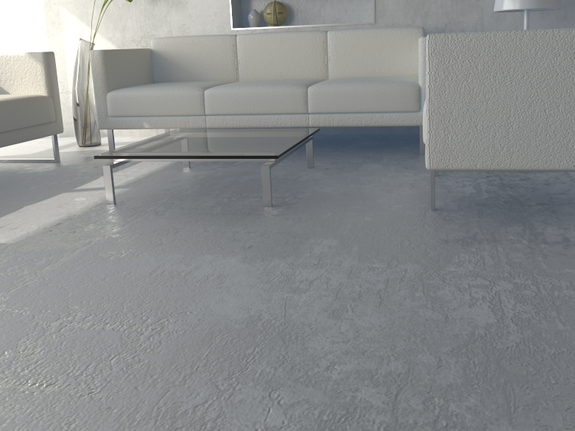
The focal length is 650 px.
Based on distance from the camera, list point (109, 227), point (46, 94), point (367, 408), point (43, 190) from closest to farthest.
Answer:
point (367, 408)
point (109, 227)
point (43, 190)
point (46, 94)

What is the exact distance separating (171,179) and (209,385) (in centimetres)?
191

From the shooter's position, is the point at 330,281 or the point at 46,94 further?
the point at 46,94

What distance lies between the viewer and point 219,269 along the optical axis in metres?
1.75

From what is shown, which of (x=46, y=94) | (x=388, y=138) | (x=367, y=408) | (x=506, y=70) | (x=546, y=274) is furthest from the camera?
(x=388, y=138)

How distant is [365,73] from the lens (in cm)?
384

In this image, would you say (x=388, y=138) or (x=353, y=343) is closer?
(x=353, y=343)

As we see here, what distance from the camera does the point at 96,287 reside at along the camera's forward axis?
1666mm

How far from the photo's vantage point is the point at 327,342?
1.30 meters

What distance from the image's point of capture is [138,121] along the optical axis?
11.9ft

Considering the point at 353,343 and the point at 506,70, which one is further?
the point at 506,70

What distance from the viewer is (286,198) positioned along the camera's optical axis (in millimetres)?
2519

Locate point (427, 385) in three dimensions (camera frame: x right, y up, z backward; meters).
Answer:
(0.24, -0.29, -1.12)

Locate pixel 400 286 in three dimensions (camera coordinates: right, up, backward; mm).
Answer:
(271, -170, -1566)

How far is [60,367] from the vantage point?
125 cm

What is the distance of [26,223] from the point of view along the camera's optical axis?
233 cm

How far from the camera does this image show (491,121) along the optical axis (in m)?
2.04

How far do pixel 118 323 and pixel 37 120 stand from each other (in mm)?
2256

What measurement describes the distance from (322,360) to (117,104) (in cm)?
274

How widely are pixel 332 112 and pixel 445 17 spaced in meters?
1.12

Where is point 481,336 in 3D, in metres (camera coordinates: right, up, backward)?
(0.38, -0.24, -1.28)

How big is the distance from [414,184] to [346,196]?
0.33 m

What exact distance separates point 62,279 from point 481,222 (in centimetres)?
126
